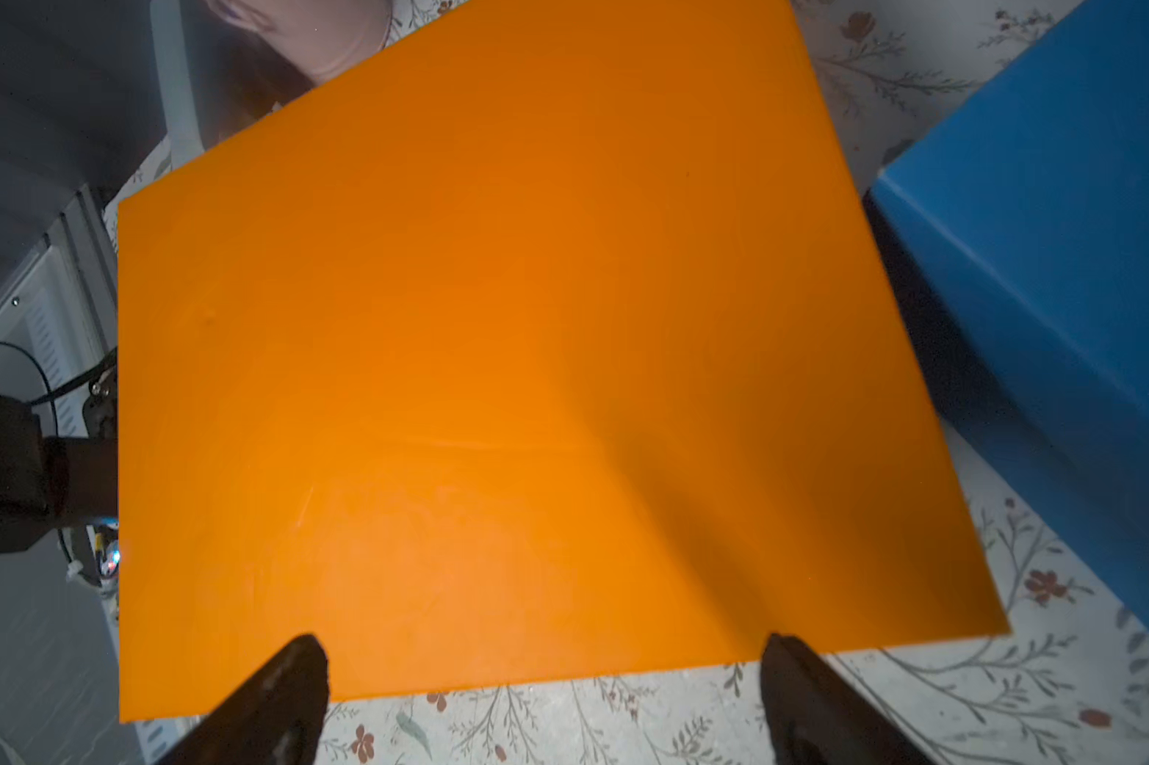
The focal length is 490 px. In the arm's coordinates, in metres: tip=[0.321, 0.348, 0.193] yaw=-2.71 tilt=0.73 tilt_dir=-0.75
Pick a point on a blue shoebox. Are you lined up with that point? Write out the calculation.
Blue shoebox: at (1078, 210)
Where the gripper would land, going straight down: (620, 599)
Gap right in the image: about 0.125 m
Gap up in the image: about 0.099 m
Image right, in the arm's axes = (cos(yaw), sin(yaw)) = (cos(-2.71), sin(-2.71)) = (-0.908, -0.418)
Image up, in the arm's axes = (-sin(yaw), cos(yaw)) = (0.418, -0.908)
Move = gap right * image right + gap up * image up = 0.125 * (-0.908, -0.418) + 0.099 * (0.418, -0.908) = (-0.072, -0.142) m
Goal = tip + move = (0.321, 0.348) + (-0.072, -0.142) = (0.249, 0.206) m
Length of the move = sqrt((-0.072)^2 + (-0.142)^2) = 0.159 m
Lined up (within 0.02 m)? 0.159 >= 0.02, so no
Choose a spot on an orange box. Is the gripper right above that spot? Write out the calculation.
Orange box: at (535, 426)
Where the gripper would land, going straight down: (620, 599)
Gap right in the image: about -0.029 m
Gap up in the image: about 0.052 m
Image right, in the arm's axes = (cos(yaw), sin(yaw)) = (cos(-2.71), sin(-2.71)) = (-0.908, -0.418)
Image up, in the arm's axes = (-sin(yaw), cos(yaw)) = (0.418, -0.908)
Move = gap right * image right + gap up * image up = -0.029 * (-0.908, -0.418) + 0.052 * (0.418, -0.908) = (0.048, -0.035) m
Goal = tip + move = (0.321, 0.348) + (0.048, -0.035) = (0.369, 0.313) m
Length of the move = sqrt(0.048^2 + (-0.035)^2) = 0.059 m
Lined up (within 0.02 m)? 0.059 >= 0.02, so no
